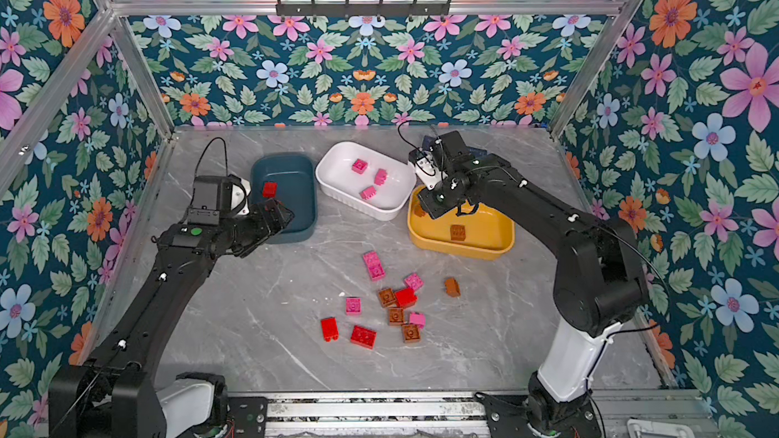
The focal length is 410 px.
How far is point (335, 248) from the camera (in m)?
0.98
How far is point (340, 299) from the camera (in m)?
0.89
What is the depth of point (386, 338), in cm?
84.7
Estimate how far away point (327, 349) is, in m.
0.84
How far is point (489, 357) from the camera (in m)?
0.82
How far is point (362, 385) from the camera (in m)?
0.79
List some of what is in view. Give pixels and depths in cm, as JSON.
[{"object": "pink double lego brick", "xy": [375, 268], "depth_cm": 92.5}, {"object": "pink lego brick cluster", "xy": [353, 305], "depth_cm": 86.7}, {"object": "red lego brick upright", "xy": [329, 326], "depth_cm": 85.4}, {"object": "orange brown lego brick", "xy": [387, 297], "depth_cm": 88.7}, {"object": "red lego brick", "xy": [405, 299], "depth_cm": 87.9}, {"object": "orange lego brick", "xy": [395, 316], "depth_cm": 85.7}]
